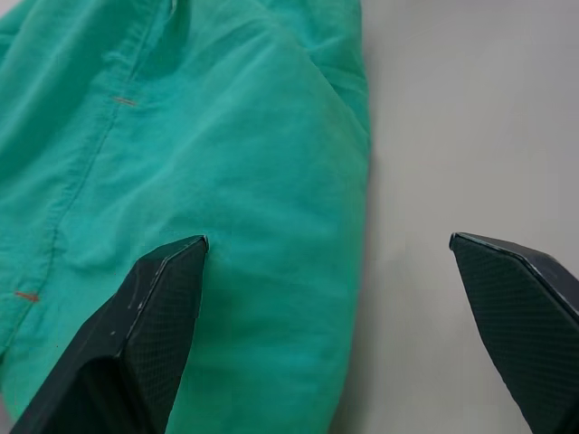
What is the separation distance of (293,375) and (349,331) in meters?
0.020

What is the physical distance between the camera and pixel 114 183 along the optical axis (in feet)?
0.465

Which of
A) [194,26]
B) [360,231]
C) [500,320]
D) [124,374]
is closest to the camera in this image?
[124,374]

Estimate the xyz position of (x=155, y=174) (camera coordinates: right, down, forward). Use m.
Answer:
(-0.050, -0.016, 0.131)

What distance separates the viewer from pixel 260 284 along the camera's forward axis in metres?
0.097

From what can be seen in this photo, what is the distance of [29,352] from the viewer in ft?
0.404

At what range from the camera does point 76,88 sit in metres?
0.163

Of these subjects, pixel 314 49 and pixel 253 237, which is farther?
pixel 314 49

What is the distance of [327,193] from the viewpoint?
0.108 meters

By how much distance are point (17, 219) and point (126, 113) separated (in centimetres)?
6.3

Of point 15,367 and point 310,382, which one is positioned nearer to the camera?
point 310,382

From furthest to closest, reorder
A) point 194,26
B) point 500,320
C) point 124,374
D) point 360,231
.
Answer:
point 194,26 → point 360,231 → point 500,320 → point 124,374

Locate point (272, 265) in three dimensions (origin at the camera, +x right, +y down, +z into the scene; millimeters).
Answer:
(-5, 14, 98)

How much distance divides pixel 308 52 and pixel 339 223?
0.078 metres

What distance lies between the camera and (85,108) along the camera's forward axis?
162mm

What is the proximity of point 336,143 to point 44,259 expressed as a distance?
0.118 m

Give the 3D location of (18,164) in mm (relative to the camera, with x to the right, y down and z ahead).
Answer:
(-120, -23, 156)

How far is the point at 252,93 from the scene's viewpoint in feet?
0.385

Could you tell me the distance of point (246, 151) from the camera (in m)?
0.110

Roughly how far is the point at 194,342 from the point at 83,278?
0.059 m

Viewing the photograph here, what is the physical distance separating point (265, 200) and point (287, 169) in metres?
0.012

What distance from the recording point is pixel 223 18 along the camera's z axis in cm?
14.5
